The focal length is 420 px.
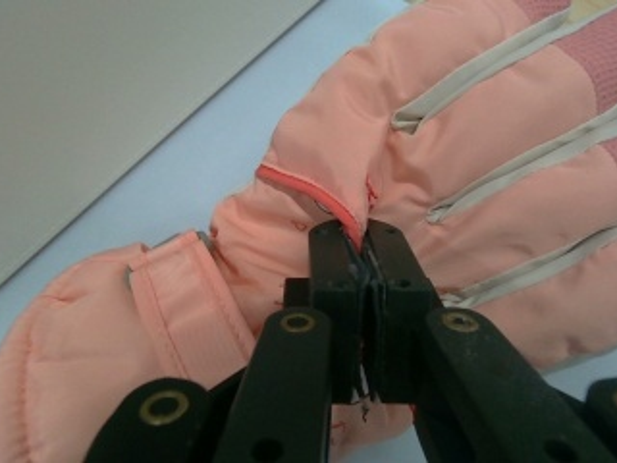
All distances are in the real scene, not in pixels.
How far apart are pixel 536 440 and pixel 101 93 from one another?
17.2 cm

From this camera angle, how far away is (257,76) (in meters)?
0.201

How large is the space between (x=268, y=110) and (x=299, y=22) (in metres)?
0.056

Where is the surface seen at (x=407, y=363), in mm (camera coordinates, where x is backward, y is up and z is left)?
(-79, -25, -19)

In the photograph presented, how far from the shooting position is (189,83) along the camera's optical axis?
0.612ft

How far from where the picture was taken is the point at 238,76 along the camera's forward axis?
0.203 m

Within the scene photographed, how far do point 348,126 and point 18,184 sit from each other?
0.412 ft

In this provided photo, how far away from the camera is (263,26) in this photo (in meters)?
0.199

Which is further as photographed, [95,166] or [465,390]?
[95,166]

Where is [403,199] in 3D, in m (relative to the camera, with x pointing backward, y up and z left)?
(-0.115, 0.009, -0.026)

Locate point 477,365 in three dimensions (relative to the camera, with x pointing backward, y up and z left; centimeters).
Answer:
(-6.0, -1.9, -2.5)

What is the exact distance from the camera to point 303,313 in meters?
0.073

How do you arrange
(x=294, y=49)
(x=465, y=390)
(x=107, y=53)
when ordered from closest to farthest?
(x=465, y=390)
(x=107, y=53)
(x=294, y=49)

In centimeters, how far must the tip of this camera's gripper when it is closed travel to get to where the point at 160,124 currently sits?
12.0

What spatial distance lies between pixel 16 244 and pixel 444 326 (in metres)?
0.173

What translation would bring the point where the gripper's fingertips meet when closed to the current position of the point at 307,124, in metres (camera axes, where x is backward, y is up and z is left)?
(-0.008, 0.037, 0.011)

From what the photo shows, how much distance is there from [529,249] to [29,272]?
0.187 meters

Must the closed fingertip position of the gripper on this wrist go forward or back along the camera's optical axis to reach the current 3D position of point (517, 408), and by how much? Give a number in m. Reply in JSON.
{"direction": "back", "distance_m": 0.060}

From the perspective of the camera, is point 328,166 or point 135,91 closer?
point 328,166

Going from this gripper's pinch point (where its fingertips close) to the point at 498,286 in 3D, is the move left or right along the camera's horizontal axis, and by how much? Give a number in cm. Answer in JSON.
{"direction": "right", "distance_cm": 3.7}

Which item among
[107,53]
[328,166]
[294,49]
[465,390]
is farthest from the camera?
[294,49]

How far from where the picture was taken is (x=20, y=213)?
0.164m

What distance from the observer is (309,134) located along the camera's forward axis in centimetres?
11.8

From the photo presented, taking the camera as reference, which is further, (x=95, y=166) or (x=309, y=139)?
(x=95, y=166)

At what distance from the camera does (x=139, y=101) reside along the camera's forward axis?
174 millimetres

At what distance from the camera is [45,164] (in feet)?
0.525
